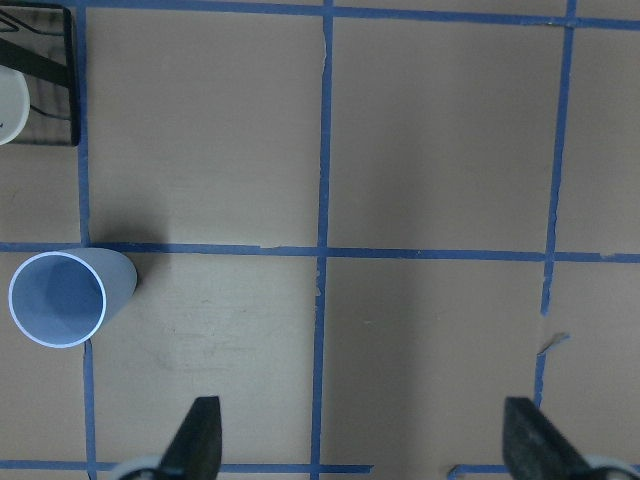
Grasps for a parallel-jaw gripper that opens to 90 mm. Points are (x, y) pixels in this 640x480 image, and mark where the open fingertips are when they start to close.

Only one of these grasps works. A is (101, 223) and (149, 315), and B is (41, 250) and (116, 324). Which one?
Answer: B

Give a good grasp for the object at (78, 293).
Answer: [[50, 246], [97, 338]]

